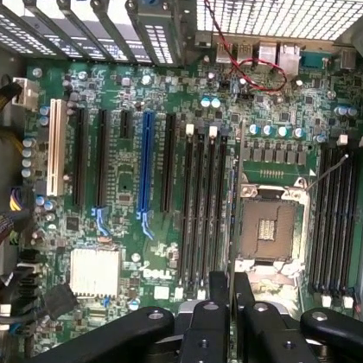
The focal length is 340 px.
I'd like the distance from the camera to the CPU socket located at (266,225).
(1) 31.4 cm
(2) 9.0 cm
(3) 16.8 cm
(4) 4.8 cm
(1) 31.4 cm
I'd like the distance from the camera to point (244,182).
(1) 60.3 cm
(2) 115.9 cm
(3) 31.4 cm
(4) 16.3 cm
(3) 31.4 cm
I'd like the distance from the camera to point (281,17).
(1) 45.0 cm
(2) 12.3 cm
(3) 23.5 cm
(3) 23.5 cm
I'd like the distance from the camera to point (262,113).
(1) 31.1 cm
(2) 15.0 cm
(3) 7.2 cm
(1) 31.1 cm
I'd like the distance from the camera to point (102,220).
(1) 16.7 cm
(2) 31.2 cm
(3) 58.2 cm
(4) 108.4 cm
(2) 31.2 cm
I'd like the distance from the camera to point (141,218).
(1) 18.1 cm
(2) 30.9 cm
(2) 30.9 cm
